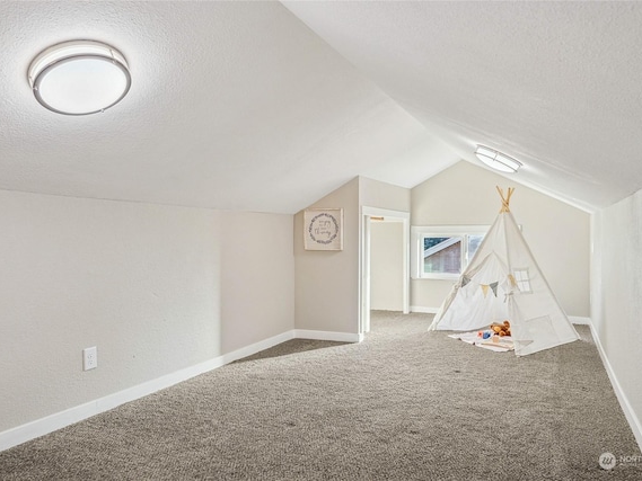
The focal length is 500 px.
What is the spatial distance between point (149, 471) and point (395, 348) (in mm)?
3112

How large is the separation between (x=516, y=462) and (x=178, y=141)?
2.58 metres

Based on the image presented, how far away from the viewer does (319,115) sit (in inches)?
144

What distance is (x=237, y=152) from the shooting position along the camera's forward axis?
3600 mm

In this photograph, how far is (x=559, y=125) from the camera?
6.07 ft

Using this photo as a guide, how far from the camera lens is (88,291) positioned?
3222 mm

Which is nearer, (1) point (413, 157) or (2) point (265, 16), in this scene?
(2) point (265, 16)

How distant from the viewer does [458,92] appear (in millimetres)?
2183

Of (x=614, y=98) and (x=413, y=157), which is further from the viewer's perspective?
(x=413, y=157)

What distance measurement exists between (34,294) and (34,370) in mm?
432

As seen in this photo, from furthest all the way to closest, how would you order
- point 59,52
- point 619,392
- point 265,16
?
point 619,392 → point 265,16 → point 59,52

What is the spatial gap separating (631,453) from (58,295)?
3325 mm

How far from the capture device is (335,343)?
5.44 meters

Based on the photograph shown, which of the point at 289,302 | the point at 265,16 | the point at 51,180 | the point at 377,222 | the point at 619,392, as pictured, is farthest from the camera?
the point at 377,222

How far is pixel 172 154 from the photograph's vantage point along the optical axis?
317 centimetres

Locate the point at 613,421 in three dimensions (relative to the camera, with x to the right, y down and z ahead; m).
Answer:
(1.78, 1.11, 3.07)

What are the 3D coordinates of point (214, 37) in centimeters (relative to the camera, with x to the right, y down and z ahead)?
(-49, -94, 233)

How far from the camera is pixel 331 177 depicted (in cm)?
510

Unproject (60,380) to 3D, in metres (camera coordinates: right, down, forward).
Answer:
(-1.57, 0.84, 3.04)

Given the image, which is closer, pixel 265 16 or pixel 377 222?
pixel 265 16

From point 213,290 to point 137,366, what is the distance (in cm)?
102

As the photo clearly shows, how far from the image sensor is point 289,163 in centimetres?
427

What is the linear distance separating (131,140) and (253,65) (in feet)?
2.59
